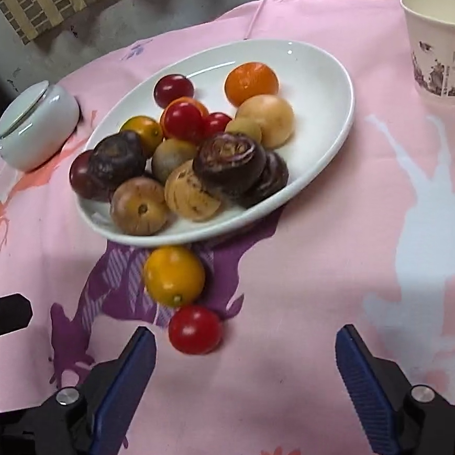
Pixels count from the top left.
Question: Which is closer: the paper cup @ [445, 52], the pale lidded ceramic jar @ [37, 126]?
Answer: the paper cup

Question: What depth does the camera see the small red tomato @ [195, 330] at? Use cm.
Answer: roughly 17.0 cm

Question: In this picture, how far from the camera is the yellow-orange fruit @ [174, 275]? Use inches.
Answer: roughly 7.0 in

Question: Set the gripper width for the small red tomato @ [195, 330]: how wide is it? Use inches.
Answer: roughly 1.3 in

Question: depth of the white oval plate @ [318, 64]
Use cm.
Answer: roughly 25.0 cm

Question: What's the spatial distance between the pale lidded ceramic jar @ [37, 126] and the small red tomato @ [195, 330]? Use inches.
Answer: roughly 14.1 in

